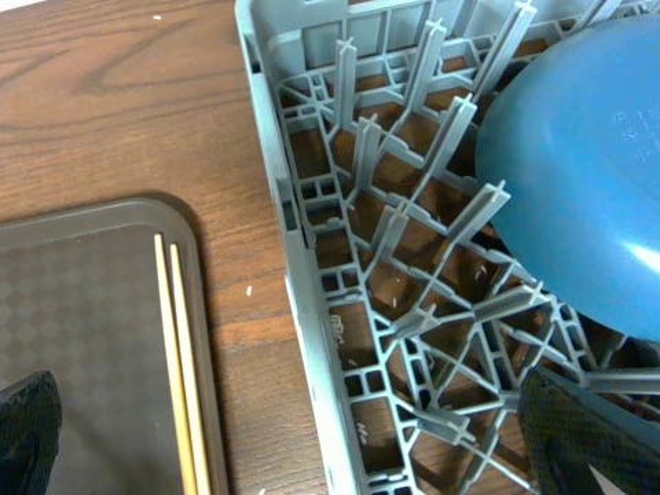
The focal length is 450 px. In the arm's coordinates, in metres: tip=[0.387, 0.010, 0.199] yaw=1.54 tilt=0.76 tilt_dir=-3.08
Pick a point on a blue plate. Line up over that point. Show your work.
Blue plate: at (607, 139)
Where the gripper would land: (312, 402)
Gap right in the picture: about 0.146 m
Gap up in the picture: about 0.125 m
Picture right, in the arm's axes = (cos(yaw), sin(yaw)) = (cos(1.54), sin(1.54)) = (0.031, 1.000)
Picture up, in the arm's axes = (-sin(yaw), cos(yaw)) = (-1.000, 0.031)
Move = gap right * picture right + gap up * picture up = 0.146 * (0.031, 1.000) + 0.125 * (-1.000, 0.031) = (-0.120, 0.150) m
Target = tip + move = (0.387, 0.010) + (-0.120, 0.150) = (0.267, 0.160) m
Distance to move = sqrt((-0.120)^2 + 0.150^2) = 0.192 m
Lined up already (within 0.02 m)? 0.192 >= 0.02, so no
